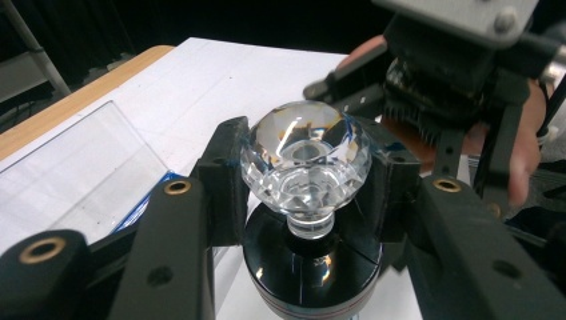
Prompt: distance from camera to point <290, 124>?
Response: 94 millimeters

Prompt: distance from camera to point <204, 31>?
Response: 1028 millimeters

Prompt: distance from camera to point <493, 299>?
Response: 46 millimeters

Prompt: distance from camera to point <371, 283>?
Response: 96 millimeters

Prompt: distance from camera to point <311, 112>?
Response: 96 millimeters

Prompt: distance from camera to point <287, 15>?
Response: 809 millimeters

